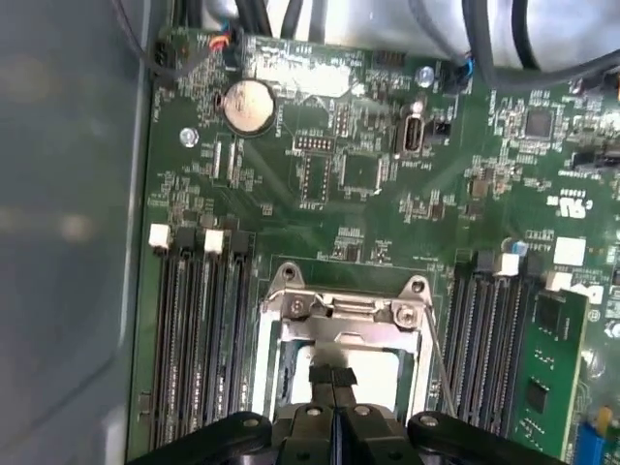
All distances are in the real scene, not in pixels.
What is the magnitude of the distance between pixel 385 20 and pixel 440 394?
171mm

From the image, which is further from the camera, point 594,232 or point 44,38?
point 594,232

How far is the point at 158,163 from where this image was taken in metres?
0.160

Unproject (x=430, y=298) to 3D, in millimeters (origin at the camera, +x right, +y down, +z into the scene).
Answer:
(53, 27, 168)

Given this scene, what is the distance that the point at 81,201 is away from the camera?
0.120 metres

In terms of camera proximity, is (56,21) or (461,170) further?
(461,170)

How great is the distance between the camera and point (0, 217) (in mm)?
87

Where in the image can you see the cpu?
[384, 377]

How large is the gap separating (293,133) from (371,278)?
7.1 centimetres

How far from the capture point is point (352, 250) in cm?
16.6

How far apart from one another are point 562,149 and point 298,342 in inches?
5.62

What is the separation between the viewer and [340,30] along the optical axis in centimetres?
17.3

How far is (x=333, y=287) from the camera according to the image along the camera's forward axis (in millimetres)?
167

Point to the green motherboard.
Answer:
[320,195]

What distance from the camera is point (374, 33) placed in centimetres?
17.3

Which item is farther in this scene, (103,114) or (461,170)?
(461,170)

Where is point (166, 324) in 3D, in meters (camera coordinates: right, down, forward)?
(-0.061, 0.037, 0.163)

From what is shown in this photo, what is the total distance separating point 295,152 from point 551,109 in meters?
0.113

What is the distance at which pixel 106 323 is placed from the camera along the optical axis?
0.144 metres
